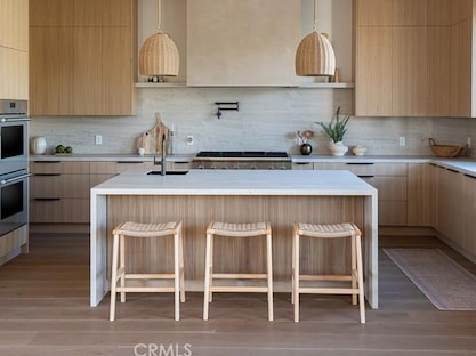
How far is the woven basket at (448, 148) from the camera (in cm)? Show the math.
Opposite edges: (428, 138), (467, 146)
Real size: about 44.1 cm
Size in the image = sqrt((467 - 428)^2 + (146 - 138)^2) = 40 px
Focal length: about 500 px
Distance from the camera = focal length * real size / size in the image = 500 * 44.1 / 40 = 551.2 cm
